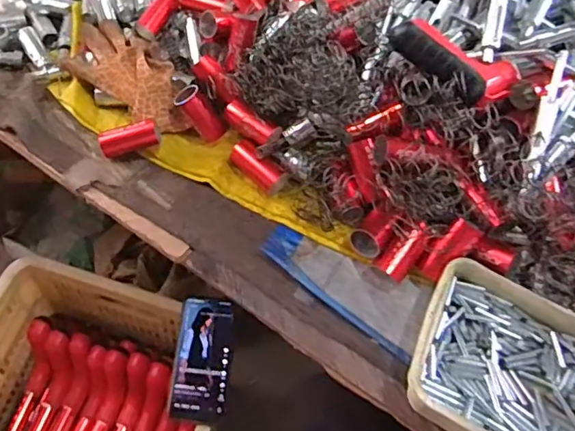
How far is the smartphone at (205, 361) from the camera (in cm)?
70.0
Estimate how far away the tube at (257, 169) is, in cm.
55.0
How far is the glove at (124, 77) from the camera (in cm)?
61.1
